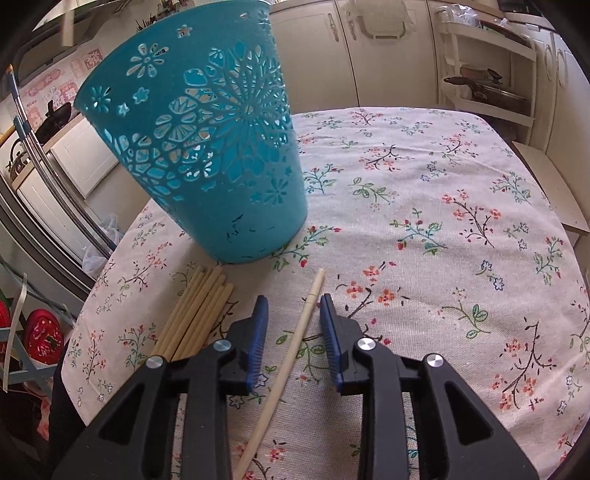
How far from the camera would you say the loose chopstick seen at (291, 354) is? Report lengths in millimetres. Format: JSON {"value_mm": 114}
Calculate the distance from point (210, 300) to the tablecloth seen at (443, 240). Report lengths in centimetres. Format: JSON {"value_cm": 17}
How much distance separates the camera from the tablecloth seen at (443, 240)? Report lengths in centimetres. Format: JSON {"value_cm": 13}
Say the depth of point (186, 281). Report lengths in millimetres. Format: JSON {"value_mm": 171}
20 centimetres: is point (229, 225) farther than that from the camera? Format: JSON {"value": false}
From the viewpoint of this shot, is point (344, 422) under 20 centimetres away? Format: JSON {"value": true}
